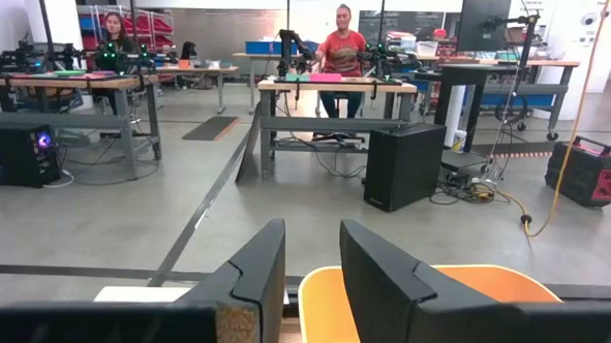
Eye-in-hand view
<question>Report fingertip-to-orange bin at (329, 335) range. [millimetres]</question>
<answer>239 millimetres</answer>
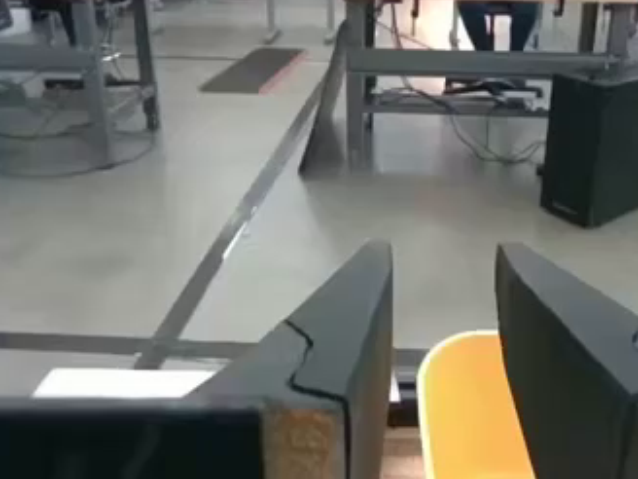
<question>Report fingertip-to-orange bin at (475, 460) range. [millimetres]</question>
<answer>239 millimetres</answer>
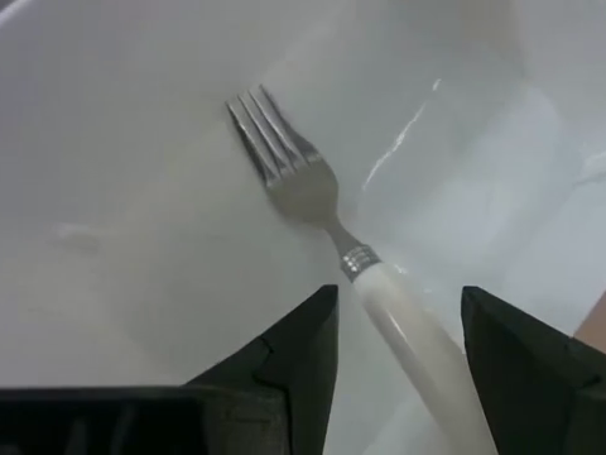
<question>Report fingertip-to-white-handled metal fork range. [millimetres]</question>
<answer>68 millimetres</answer>
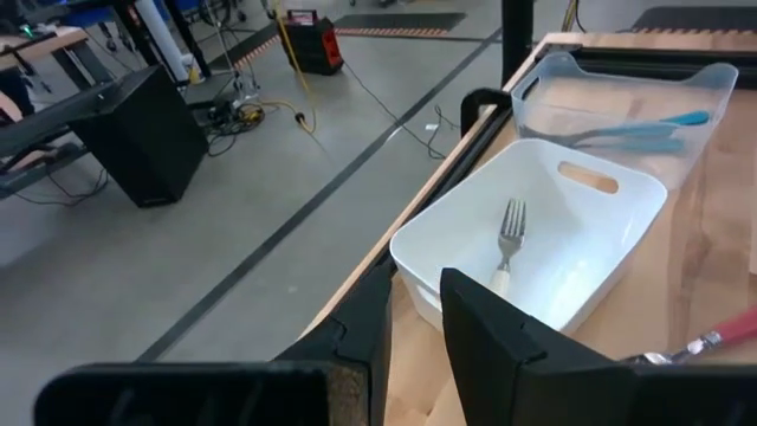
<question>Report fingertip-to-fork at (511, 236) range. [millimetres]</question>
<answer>299 millimetres</answer>
